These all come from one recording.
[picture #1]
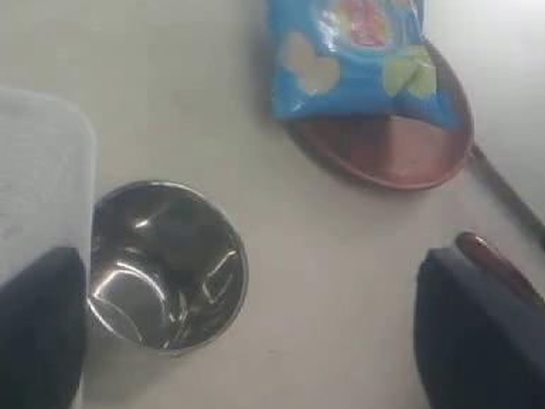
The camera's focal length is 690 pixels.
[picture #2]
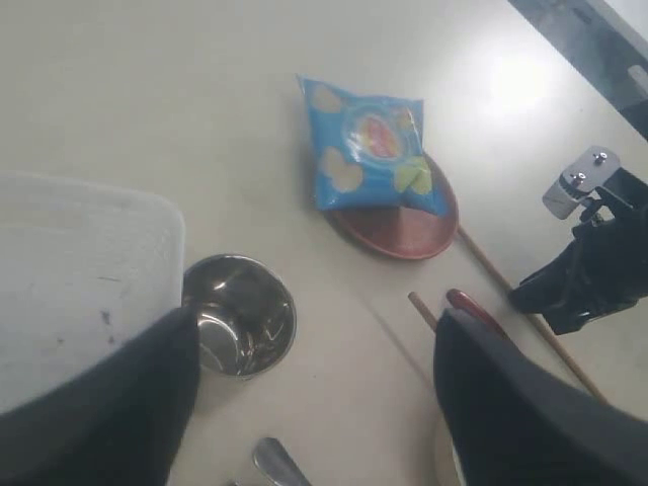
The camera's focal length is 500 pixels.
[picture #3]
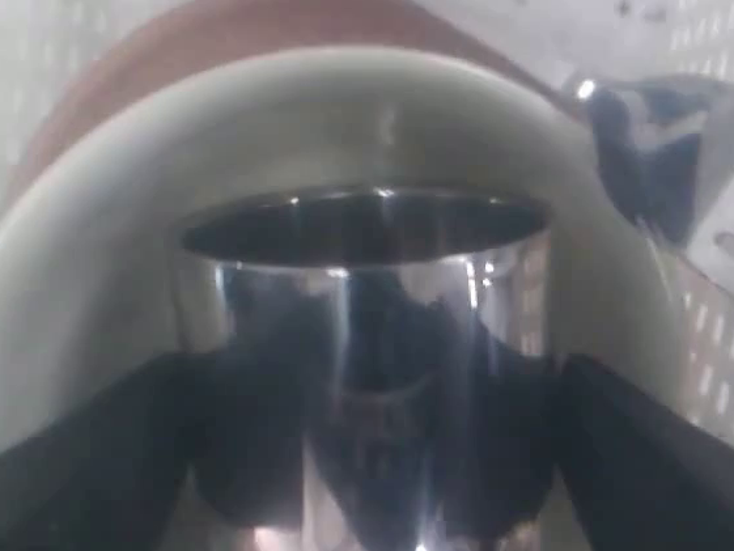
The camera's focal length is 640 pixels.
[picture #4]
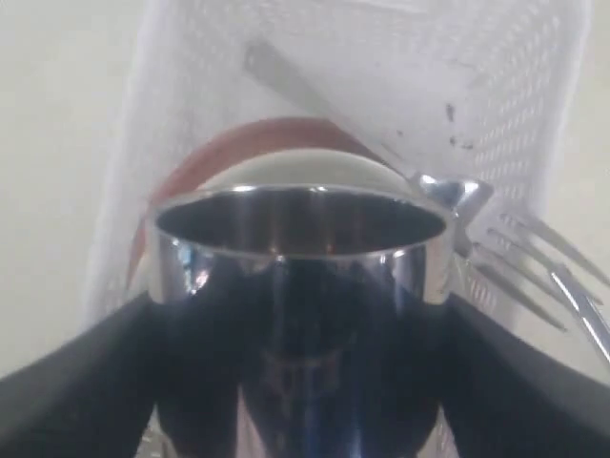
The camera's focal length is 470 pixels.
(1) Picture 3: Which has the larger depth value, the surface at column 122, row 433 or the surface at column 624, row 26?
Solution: surface at column 624, row 26
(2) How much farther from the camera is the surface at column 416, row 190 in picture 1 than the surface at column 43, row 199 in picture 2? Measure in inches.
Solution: 6.5
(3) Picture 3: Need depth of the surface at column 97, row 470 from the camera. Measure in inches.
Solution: 3.3
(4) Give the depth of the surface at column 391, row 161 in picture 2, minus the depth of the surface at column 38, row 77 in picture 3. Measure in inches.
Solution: 8.9
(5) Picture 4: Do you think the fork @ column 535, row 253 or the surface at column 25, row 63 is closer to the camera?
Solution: fork @ column 535, row 253
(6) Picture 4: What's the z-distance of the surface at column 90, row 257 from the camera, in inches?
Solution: 11.3
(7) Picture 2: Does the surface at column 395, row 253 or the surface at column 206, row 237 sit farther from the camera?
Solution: surface at column 395, row 253
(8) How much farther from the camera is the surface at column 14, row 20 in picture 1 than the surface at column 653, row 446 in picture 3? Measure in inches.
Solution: 11.3
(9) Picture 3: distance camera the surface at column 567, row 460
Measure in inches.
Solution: 4.6
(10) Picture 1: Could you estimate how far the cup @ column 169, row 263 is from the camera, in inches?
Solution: 12.3
